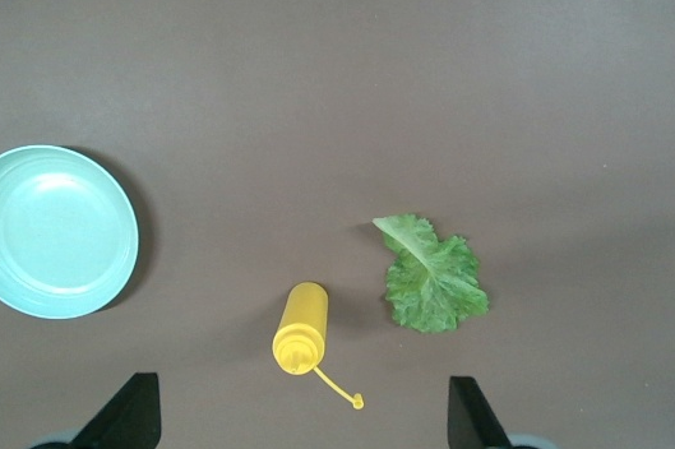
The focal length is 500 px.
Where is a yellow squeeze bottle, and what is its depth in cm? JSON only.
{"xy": [300, 341], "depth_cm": 43.9}
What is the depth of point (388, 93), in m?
0.55
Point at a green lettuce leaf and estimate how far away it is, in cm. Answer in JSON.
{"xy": [433, 288], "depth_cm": 56.5}
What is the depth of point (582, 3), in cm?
53.3
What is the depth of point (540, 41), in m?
0.54
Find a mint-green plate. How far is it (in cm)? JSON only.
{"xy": [47, 225], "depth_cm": 56.5}
